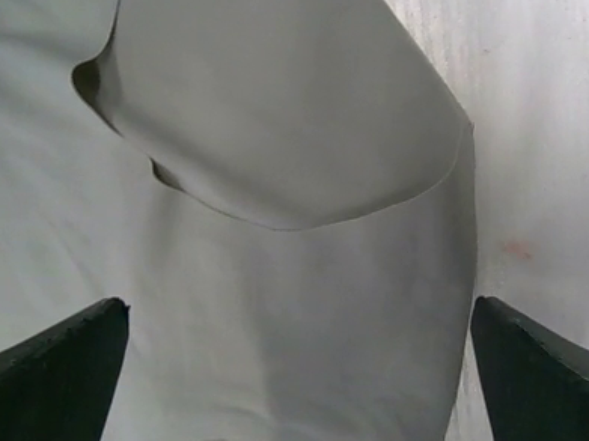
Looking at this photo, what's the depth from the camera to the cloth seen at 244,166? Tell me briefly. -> It's roughly 18.8 centimeters from the lens.
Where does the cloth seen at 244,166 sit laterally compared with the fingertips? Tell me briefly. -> Probably 2.0 centimeters to the left.
